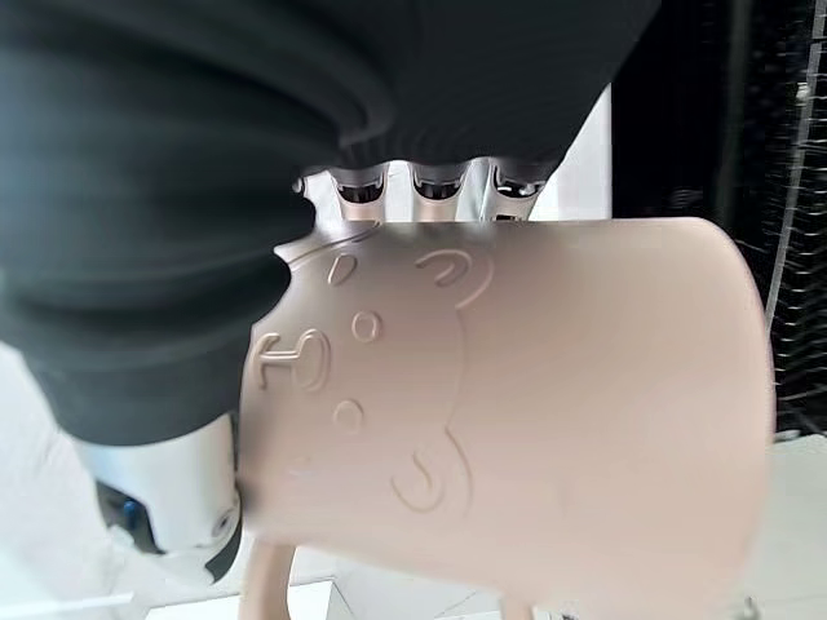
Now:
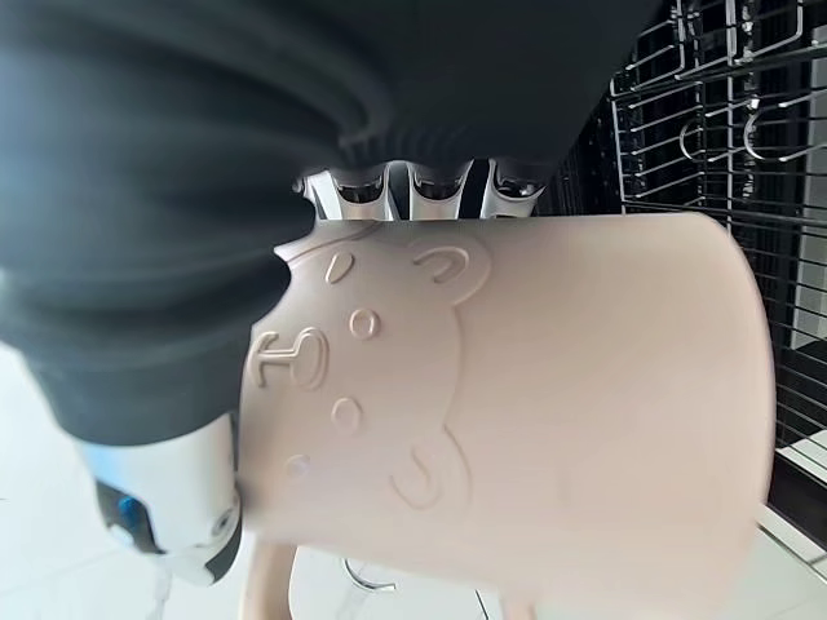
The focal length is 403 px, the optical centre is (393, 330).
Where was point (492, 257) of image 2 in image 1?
moved
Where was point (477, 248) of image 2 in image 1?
moved
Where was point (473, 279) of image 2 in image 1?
moved
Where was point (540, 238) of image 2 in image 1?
moved
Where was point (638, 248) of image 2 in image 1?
moved
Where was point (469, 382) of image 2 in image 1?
moved
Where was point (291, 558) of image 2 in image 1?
on the gripper
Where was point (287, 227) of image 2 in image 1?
on the gripper
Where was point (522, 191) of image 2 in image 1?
on the gripper
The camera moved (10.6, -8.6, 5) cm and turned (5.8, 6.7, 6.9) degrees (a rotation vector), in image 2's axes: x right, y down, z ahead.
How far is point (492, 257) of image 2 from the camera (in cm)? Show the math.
Same point in image 1: it moved, so can't triangulate
Depth by eye ≈ 8.9 cm
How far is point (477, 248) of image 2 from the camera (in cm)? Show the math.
Same point in image 1: it moved, so can't triangulate
Depth by eye ≈ 9.0 cm
